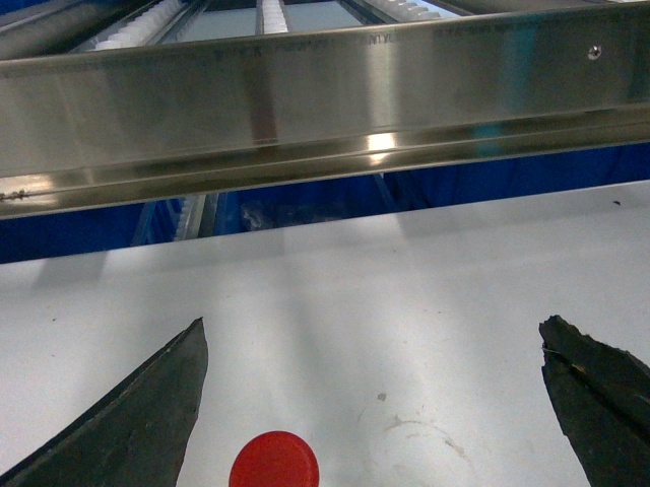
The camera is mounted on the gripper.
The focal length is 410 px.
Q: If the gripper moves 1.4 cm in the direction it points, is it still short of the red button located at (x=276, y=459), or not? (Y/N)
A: Y
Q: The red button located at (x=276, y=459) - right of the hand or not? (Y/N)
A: N
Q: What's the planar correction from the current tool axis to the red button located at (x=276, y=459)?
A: left 3.3 cm and down 9.0 cm
